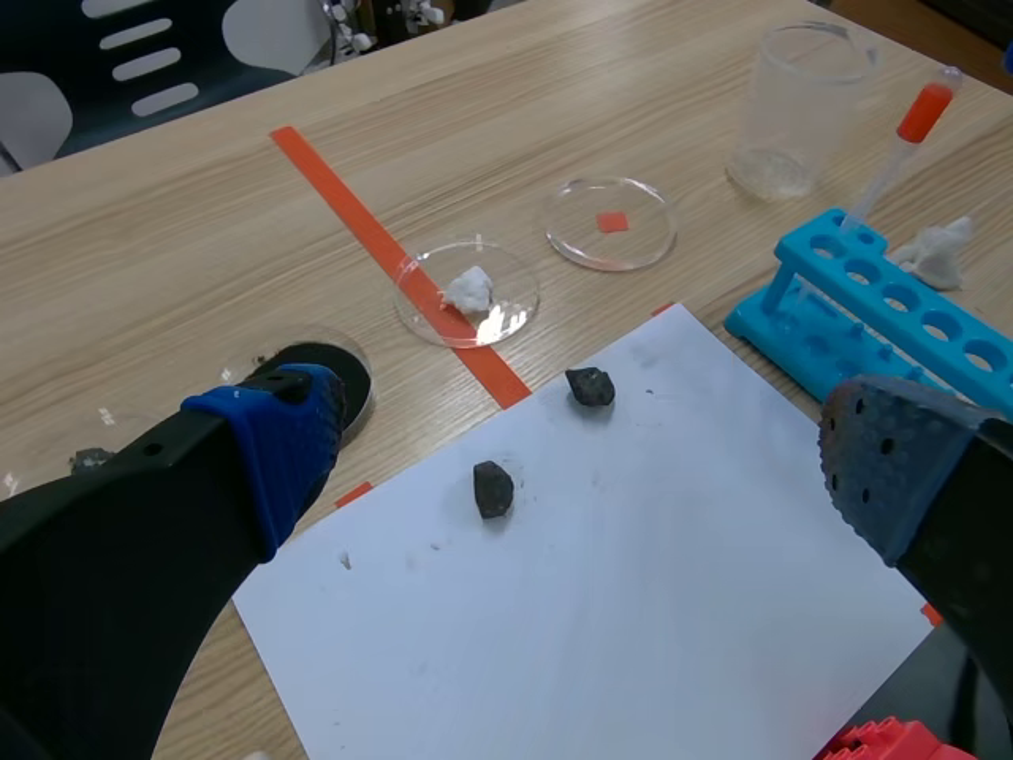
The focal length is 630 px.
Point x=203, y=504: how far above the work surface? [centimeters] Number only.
21.4
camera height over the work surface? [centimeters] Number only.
29.2
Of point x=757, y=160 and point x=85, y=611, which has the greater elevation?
point x=85, y=611
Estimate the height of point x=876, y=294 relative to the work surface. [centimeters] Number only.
7.4
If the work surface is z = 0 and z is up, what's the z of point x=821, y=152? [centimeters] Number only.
3.8
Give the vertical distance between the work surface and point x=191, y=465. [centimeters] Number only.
22.0
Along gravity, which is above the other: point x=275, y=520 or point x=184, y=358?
point x=275, y=520
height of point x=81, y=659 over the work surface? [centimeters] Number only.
22.2
